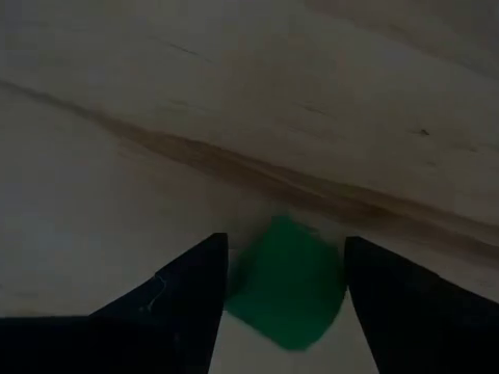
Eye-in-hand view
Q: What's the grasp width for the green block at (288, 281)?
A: 35 mm.
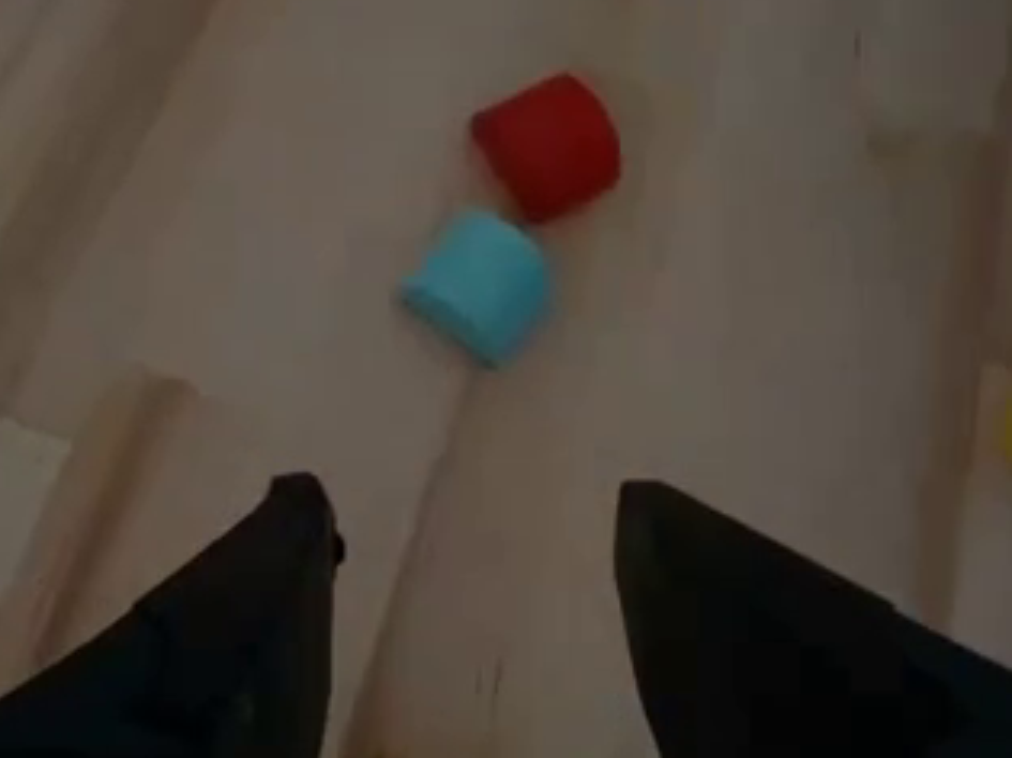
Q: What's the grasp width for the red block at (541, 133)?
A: 36 mm.
